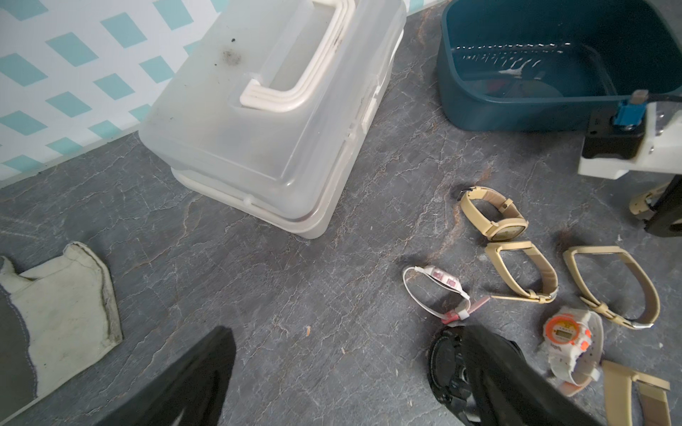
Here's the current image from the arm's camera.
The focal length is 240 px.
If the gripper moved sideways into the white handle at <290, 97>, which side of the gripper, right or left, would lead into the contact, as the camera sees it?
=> left
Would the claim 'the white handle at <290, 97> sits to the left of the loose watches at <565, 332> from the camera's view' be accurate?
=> yes
